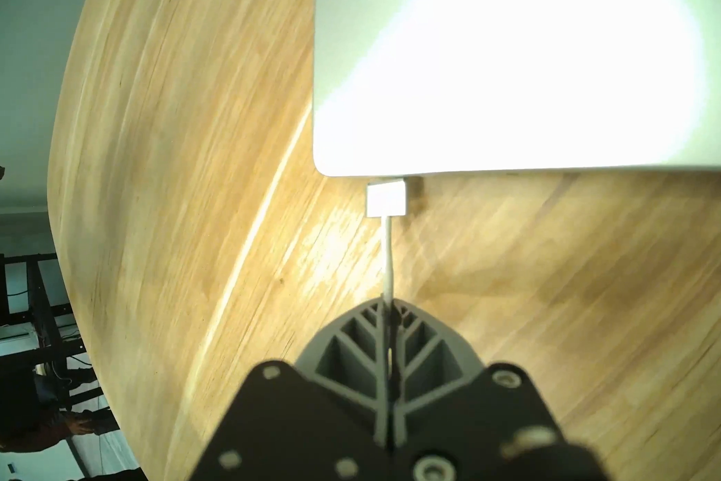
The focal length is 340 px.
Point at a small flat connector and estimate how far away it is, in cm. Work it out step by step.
Location: (384, 198)
Endpoints: (366, 199), (406, 197)
Apparent span = √((406 − 366)² + (199 − 197)²) = 40 px
Physical span ≈ 1.5 cm
Depth = focal length × physical span / apparent span = 340 × 1.5 / 40 = 12.8 cm
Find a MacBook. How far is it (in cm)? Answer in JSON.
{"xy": [547, 20], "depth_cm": 8.8}
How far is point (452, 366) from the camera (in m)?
0.081
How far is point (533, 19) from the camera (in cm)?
9.0
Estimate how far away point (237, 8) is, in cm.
17.9
